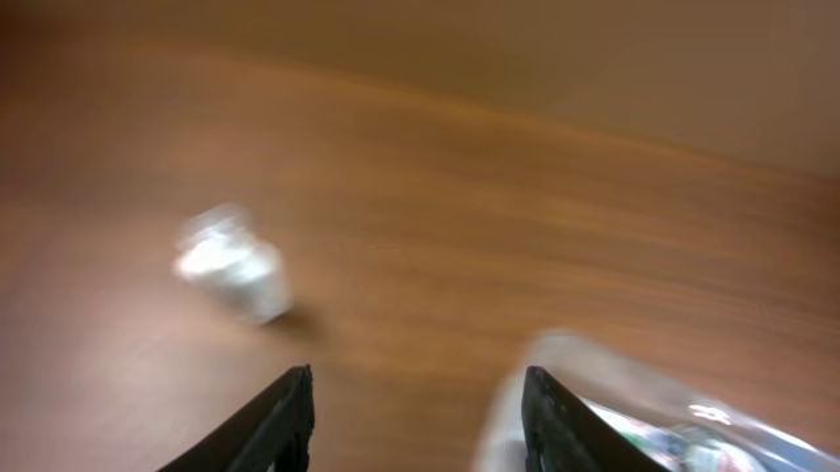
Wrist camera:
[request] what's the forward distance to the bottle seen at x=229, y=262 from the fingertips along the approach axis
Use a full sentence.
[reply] Along the gripper's pointing direction, the bottle seen at x=229, y=262 lies ahead of the fingertips by 18.9cm.
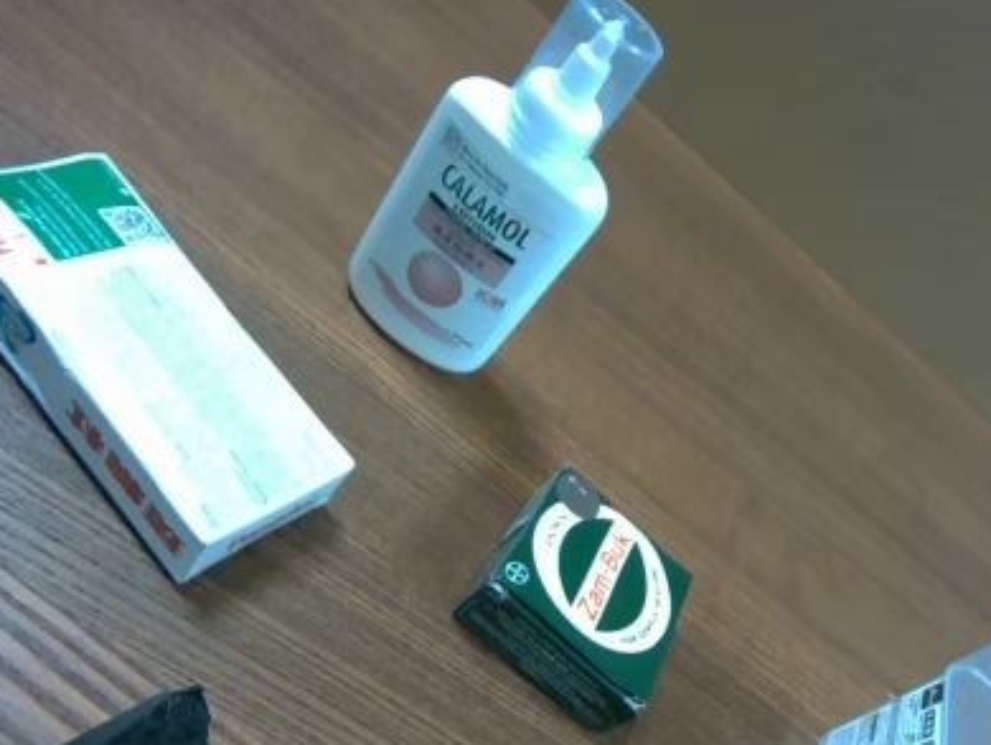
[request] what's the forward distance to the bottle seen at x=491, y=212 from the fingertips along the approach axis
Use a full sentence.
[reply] Along the gripper's pointing direction, the bottle seen at x=491, y=212 lies ahead of the fingertips by 19.5cm.
